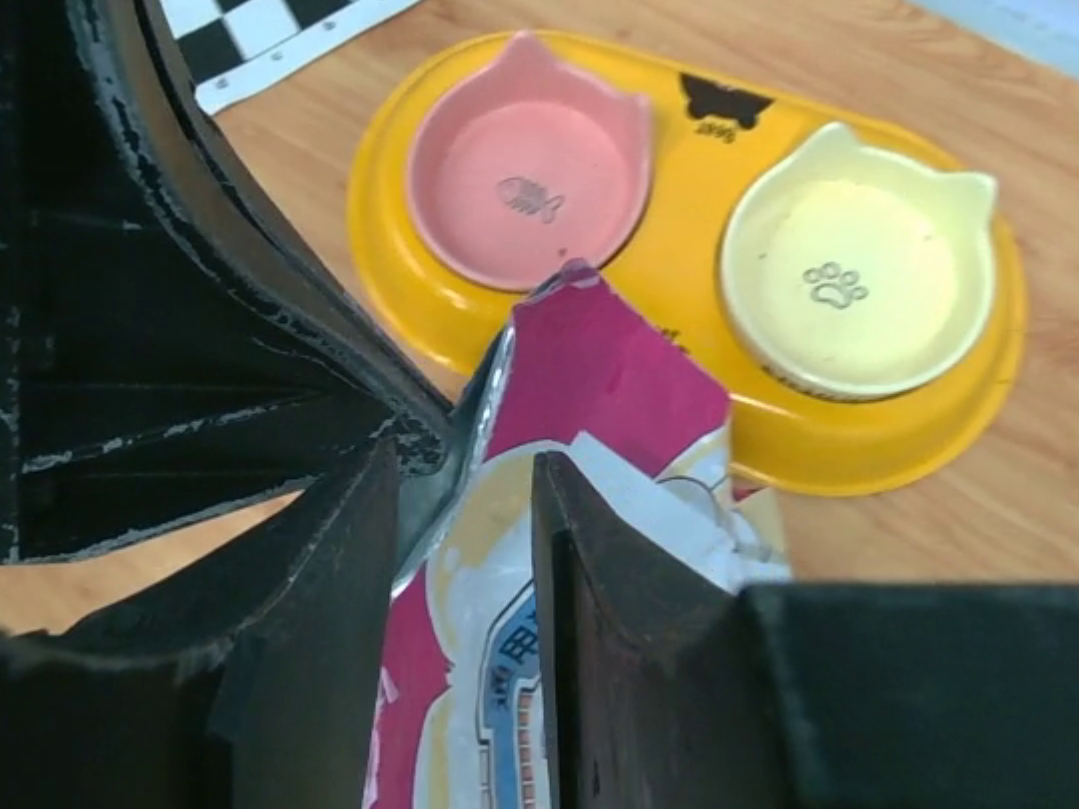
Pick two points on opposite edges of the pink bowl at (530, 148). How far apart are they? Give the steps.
Real size ≈ 12.7 cm
Edge pixels: (427, 116), (631, 229)
Size in pixels = √((631 - 427)² + (229 - 116)²) = 233 px
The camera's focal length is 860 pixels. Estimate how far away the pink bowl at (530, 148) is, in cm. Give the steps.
Distance = focal length · real size / size in pixels = 860 · 12.7 / 233 = 46.9 cm
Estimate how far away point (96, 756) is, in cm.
4.8
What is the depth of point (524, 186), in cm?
47.4
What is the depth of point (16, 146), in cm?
8.4
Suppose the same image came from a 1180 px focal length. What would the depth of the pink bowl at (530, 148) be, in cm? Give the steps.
Distance = focal length · real size / size in pixels = 1180 · 12.7 / 233 = 64.3 cm
